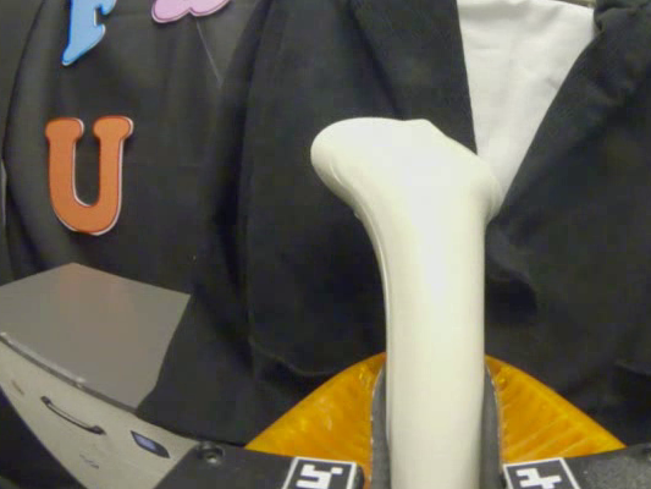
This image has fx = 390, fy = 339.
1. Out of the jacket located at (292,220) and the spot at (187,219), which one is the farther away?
the spot at (187,219)
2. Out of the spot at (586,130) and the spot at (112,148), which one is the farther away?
the spot at (112,148)
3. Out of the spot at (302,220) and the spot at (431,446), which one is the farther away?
the spot at (302,220)
